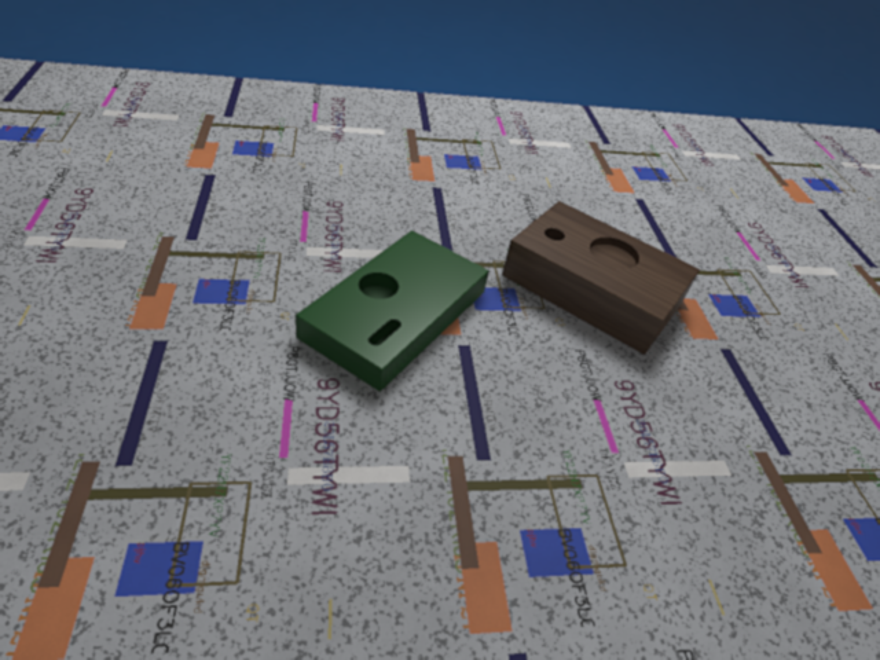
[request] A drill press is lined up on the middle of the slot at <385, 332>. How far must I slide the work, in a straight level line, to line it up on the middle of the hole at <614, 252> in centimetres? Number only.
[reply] 16.8
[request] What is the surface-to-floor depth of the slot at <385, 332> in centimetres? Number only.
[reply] 1.1
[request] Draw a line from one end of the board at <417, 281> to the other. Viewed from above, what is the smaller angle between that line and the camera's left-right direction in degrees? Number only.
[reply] 56
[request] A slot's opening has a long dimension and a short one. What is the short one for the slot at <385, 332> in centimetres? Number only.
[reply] 0.9
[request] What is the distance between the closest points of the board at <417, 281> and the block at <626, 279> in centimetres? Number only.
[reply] 2.4
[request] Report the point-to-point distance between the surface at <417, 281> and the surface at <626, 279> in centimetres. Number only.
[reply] 13.2
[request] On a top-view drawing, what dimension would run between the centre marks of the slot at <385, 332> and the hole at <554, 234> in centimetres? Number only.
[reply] 14.4
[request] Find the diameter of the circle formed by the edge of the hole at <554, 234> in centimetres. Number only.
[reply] 1.4
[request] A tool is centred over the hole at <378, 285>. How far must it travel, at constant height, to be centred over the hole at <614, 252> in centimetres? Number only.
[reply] 15.9
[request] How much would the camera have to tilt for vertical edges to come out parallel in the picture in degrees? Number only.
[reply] 45
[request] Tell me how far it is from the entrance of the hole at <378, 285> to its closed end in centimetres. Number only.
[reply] 1.1
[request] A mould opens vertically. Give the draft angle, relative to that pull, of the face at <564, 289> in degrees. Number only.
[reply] 0
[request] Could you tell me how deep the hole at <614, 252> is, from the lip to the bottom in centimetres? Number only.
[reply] 0.6
